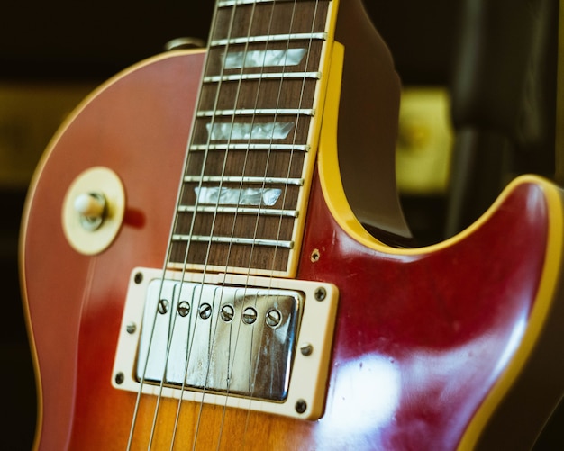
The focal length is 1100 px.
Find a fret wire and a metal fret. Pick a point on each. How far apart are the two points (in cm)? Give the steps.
Fret wire: at (234, 240), depth ≈ 48.1 cm
Metal fret: at (250, 147), depth ≈ 49.6 cm
Offset in the image plane ≈ 4.3 cm
Depth offset = 49.6 - 48.1 = 1.5 cm
Straight-line distance = √(offset in the image plane² + depth offset²) = √(4.3² + 1.5²) = 4.6 cm
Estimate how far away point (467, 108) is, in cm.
71.2
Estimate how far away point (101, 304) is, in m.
0.513
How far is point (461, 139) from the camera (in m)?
0.723
